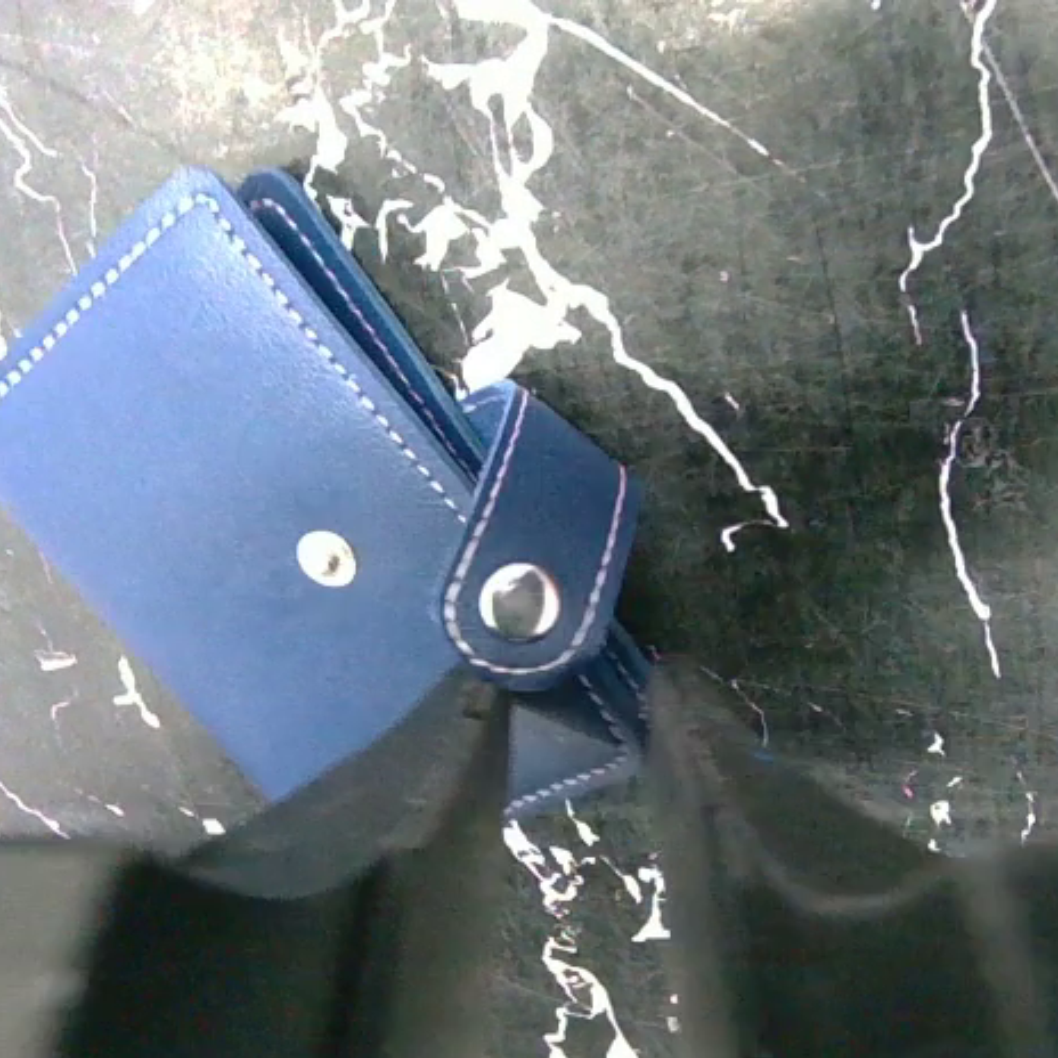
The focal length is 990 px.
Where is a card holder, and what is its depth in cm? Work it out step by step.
Location: (329, 534)
Edges: (62, 290), (611, 781)
Size in the image = √((611 − 62)² + (781 − 290)²) = 737 px
Real size ≈ 10.7 cm
Distance = focal length × real size ÷ size in the image = 990 × 10.7 ÷ 737 = 14.4 cm
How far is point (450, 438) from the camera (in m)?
0.14
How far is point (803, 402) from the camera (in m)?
0.13
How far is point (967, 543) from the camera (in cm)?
13.7
